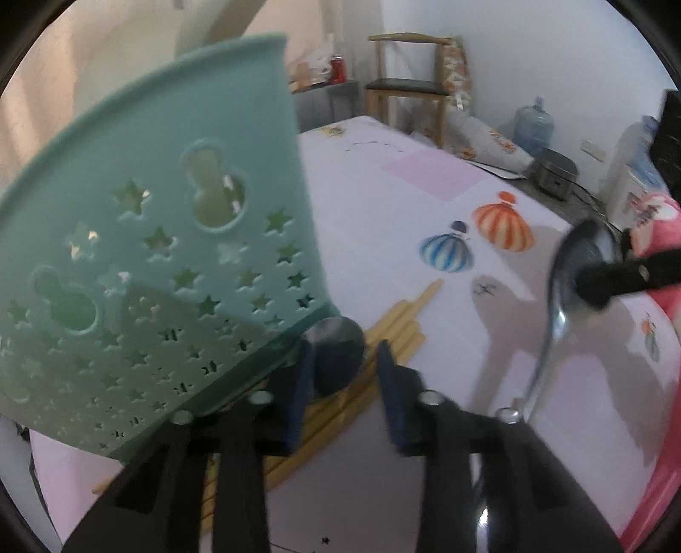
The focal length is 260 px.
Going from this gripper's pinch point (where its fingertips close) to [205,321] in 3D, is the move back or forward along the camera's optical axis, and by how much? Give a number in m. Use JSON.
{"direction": "back", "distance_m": 0.033}

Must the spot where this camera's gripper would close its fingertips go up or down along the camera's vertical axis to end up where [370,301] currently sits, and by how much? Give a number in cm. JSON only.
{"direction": "up", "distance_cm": 2.5}

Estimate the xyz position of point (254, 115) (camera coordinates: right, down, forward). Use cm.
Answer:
(-2.5, -5.0, 6.2)

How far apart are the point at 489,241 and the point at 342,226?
13.3 cm

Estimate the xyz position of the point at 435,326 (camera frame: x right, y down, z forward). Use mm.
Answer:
(61, 26, 161)

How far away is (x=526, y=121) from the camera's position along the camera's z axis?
1078 millimetres

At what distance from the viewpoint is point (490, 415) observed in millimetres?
120

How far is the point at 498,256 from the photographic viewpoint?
0.194 m

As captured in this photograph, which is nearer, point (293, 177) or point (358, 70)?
point (293, 177)

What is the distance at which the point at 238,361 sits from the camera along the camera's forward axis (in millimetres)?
125

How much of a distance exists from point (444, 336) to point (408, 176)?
19.9cm

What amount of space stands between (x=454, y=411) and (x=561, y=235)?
0.259m

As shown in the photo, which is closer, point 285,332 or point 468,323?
point 285,332

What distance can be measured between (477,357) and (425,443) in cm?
10.3

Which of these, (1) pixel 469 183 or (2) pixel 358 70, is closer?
(1) pixel 469 183

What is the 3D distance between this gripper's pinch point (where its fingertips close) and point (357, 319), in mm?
43

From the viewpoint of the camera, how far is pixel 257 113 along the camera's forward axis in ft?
0.205

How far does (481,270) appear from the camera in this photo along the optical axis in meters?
0.186

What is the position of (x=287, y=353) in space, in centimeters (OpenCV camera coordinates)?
(-3.1, 3.9, 15.0)

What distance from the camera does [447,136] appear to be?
1.304 meters

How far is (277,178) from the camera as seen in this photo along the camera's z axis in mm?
83

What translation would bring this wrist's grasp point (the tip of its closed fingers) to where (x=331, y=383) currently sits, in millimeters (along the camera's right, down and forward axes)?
(-4, 13, -7)

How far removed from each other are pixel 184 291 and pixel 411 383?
8.9 cm

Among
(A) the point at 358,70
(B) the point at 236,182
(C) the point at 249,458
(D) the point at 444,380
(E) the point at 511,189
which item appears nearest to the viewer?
(C) the point at 249,458

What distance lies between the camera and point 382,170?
290 millimetres

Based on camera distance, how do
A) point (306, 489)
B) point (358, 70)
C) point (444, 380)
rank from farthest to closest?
point (358, 70), point (444, 380), point (306, 489)
